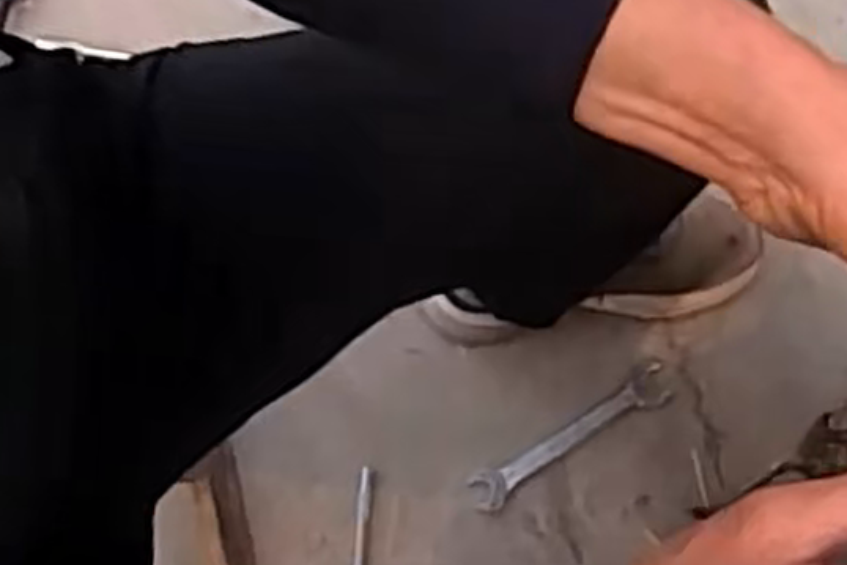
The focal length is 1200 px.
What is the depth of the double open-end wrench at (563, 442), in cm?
102.1
